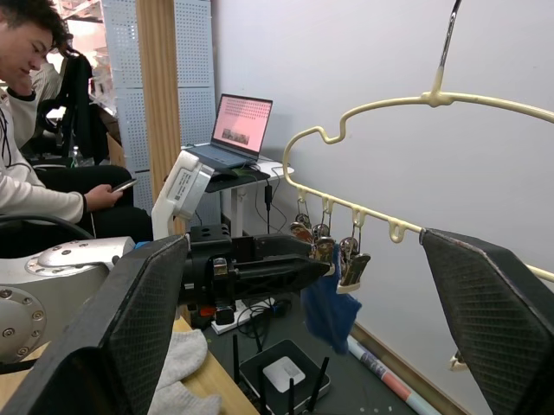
[request] Say the depth of the point at (205,313). Give it in m.
[reply] 0.241 metres
[request] Distance of the laptop at (235,130) from the lens (m)?
[reply] 1.486 metres
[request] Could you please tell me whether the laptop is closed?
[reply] No, it's open.
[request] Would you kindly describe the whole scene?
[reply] Two dark gripper fingers frame the view, with a robot arm on the left and a pale yellow hanger with metal clips and a blue cloth on the right. Behind them, a seated person holds a phone near an open laptop on a small table. Grey fabric items lie on a wooden surface below, and a black device with several antennas sits nearby.
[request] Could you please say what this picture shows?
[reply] It shows robotic equipment working near a pale yellow clothes hanger with metal clips, in a room where a person sits looking at a phone.
